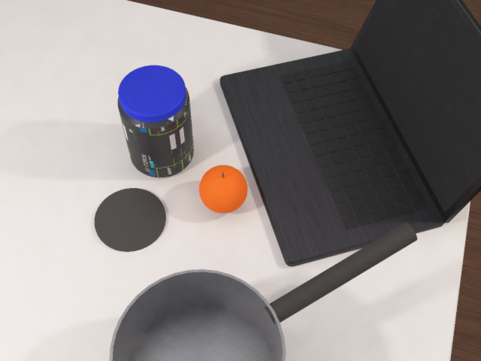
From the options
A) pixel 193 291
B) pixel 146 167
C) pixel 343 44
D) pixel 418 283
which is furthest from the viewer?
pixel 343 44

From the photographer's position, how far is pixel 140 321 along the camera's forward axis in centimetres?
65.6

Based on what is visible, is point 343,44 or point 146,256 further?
point 343,44

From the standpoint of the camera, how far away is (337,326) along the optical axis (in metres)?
0.70

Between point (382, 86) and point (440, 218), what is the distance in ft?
0.68

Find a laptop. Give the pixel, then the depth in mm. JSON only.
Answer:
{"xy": [367, 130], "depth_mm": 840}

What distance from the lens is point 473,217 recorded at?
165.3cm

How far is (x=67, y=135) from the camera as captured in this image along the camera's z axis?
2.774 feet

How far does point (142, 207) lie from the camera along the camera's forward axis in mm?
781

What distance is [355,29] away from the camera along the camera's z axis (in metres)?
2.03

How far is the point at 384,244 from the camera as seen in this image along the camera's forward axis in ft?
2.06

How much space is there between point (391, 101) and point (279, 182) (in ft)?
0.65

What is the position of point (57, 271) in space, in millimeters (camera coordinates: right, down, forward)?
(-220, 110, 736)

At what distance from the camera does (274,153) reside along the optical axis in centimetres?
81.8

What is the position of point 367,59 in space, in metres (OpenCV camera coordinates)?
(0.184, -0.175, 0.888)

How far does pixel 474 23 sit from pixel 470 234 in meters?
1.04

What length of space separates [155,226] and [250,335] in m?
0.18

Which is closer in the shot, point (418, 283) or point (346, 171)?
point (418, 283)
